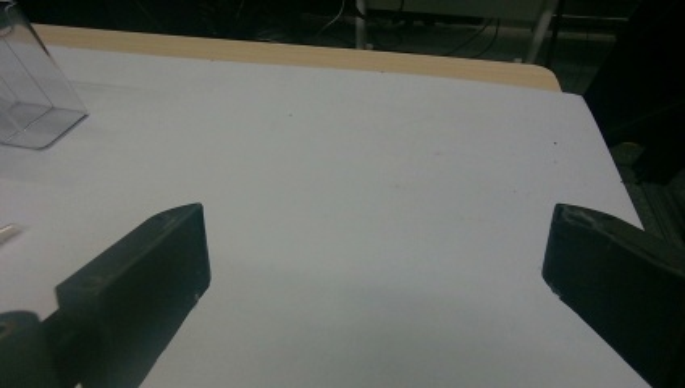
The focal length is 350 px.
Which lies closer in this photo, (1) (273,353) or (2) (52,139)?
(1) (273,353)

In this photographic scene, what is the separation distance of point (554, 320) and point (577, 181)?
122 millimetres

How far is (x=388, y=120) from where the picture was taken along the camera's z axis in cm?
31.5

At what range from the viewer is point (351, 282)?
0.210 meters

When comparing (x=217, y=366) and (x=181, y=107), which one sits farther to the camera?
(x=181, y=107)

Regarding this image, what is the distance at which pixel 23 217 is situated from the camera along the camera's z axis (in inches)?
9.78

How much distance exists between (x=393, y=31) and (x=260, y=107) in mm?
1695

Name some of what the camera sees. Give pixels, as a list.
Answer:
- clear organizer [36, 88]

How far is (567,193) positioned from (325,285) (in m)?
0.189

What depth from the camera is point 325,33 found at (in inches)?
71.65

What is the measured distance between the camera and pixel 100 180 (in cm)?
27.2

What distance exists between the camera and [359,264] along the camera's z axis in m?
0.218

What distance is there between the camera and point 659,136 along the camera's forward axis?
1.000m

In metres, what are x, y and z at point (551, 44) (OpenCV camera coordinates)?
(0.910, -0.649, 1.501)

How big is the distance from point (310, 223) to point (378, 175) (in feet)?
0.221

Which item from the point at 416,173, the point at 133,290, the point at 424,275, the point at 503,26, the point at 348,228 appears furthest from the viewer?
the point at 503,26

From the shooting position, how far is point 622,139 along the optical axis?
106.2 centimetres

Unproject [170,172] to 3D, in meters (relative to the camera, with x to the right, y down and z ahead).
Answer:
(-0.135, -0.018, 0.277)
